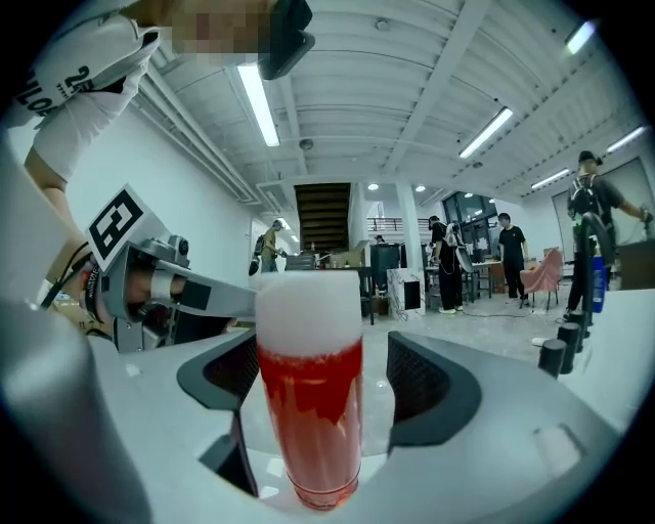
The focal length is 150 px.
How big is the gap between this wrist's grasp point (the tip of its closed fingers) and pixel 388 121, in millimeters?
2752

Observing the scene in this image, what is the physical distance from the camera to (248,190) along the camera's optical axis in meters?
2.79

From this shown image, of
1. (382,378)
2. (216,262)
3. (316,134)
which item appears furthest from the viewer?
(216,262)

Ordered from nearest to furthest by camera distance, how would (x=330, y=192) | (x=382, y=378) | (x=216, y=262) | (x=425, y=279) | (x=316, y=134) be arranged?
(x=382, y=378) < (x=316, y=134) < (x=216, y=262) < (x=425, y=279) < (x=330, y=192)

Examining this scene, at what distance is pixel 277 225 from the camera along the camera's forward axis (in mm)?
3045

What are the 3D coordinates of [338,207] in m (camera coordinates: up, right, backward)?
(1.251, 0.328, -3.604)

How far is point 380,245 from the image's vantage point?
286.0 centimetres

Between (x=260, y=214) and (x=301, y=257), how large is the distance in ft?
7.75

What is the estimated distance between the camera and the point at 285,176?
300.2cm

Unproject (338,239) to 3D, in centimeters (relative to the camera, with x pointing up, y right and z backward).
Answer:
(52.9, 37.5, -422.0)

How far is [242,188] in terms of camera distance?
2694 millimetres

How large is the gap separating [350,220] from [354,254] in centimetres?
153.1

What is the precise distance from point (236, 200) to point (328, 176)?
2.06 metres

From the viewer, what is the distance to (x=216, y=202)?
240.5 centimetres

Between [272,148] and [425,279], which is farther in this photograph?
[425,279]

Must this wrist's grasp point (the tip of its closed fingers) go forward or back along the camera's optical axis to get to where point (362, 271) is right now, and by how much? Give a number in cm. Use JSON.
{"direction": "forward", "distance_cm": 200.5}

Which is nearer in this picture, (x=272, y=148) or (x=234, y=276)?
(x=272, y=148)

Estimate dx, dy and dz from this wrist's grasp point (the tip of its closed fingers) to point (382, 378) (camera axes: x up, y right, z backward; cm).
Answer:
(-78.6, 41.3, -78.9)

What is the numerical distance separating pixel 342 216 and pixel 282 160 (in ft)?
6.29

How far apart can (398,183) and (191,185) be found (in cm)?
369.6

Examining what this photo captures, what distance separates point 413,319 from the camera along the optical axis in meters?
2.02

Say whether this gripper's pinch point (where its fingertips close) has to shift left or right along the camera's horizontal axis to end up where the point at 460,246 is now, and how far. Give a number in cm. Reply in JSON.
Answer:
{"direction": "right", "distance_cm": 203.6}

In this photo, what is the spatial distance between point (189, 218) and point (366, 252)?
2956 millimetres

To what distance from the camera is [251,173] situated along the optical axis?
2.76 m

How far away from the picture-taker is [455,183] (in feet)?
9.02

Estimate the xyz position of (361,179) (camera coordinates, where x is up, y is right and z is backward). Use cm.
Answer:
(160.1, 74.7, -286.5)

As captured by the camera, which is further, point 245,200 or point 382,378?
point 245,200
